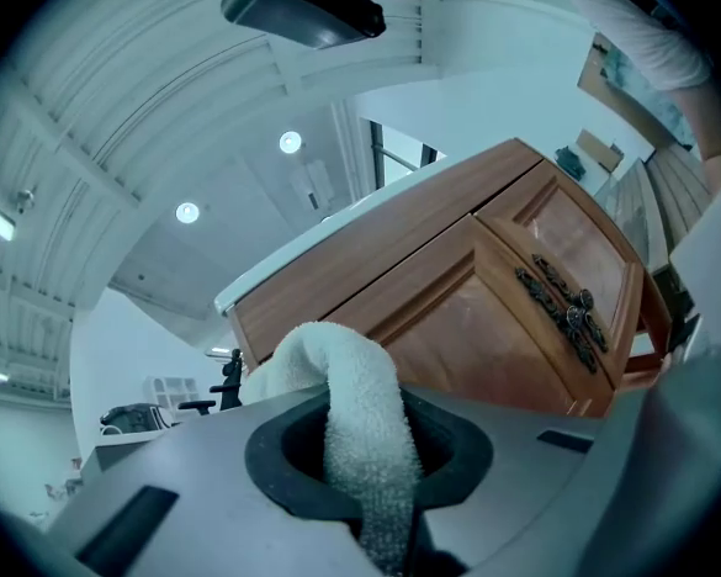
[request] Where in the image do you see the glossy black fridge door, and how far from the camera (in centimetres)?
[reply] This image doesn't seem to have a glossy black fridge door in it.
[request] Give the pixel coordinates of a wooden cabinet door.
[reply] x=461, y=310
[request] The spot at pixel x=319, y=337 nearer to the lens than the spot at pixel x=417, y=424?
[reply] No
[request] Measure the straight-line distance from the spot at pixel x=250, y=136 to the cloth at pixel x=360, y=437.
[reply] The distance is about 470.1 cm.
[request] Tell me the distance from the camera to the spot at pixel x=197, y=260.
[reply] 411.0 cm, roughly.
